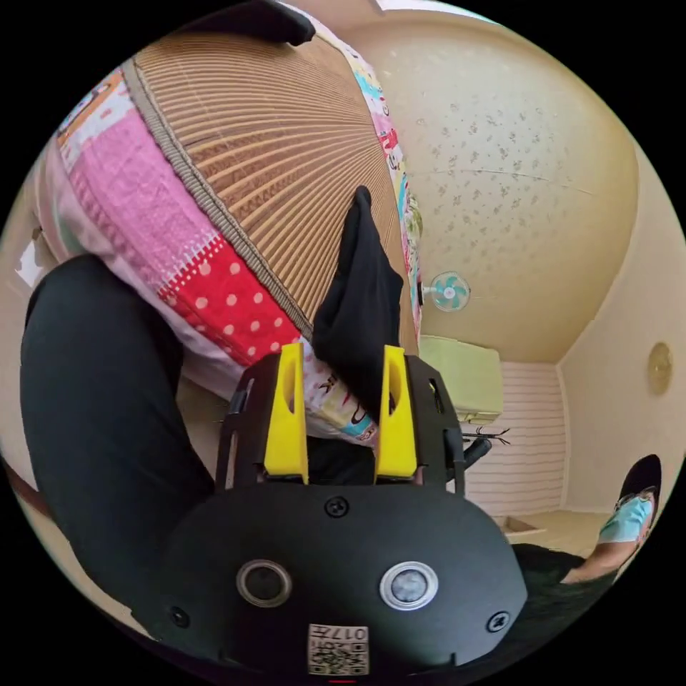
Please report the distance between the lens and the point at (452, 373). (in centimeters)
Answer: Roughly 238.1 cm from the viewpoint.
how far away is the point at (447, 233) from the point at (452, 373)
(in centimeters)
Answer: About 167.7 cm apart.
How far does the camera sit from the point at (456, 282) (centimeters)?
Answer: 168.0 cm, roughly.
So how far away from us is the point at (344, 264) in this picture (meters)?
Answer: 0.288 m, roughly.
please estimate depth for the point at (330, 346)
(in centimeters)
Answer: Approximately 24.6 cm.
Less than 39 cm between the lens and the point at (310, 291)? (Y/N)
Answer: Y
